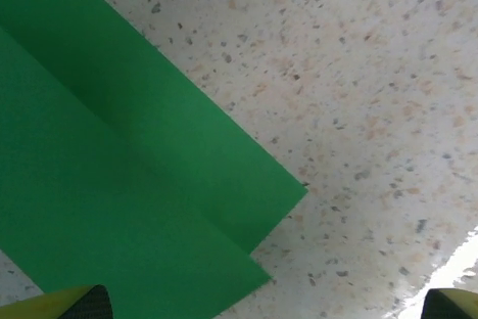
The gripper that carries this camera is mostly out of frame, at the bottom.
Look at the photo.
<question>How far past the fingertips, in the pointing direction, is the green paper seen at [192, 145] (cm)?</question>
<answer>7.1 centimetres from the fingertips.</answer>
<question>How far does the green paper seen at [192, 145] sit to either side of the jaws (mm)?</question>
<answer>Just about 28 millimetres left.</answer>
